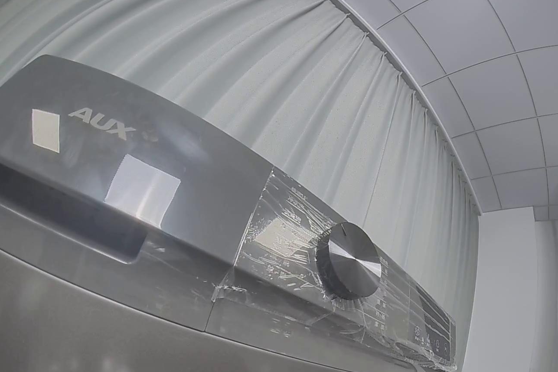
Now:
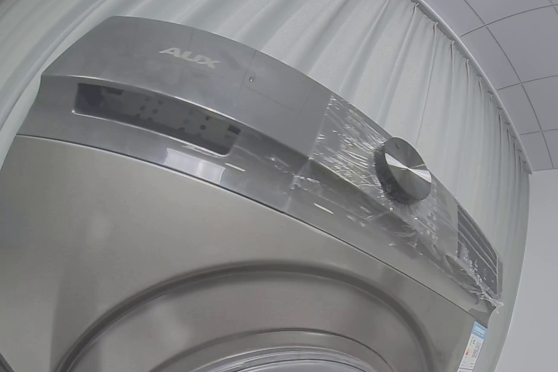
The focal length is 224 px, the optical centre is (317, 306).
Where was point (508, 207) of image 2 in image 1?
[459, 249]
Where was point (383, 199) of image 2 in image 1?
[325, 300]
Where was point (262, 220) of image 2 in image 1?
[179, 341]
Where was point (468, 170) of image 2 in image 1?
[421, 218]
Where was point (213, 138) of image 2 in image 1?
[122, 238]
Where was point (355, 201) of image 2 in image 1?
[291, 306]
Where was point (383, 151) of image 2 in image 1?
[327, 241]
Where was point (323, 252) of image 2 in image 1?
[254, 368]
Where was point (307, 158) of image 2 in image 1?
[230, 264]
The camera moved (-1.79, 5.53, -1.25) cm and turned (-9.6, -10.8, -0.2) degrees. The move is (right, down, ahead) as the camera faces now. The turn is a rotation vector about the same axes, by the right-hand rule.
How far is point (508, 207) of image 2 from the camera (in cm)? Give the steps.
Match in image 1: (459, 249)
Lens distortion: too large to triangulate
Depth ~ 148.4 cm
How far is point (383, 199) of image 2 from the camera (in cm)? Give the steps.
Match in image 1: (325, 300)
Lens distortion: too large to triangulate
Depth ~ 16.7 cm
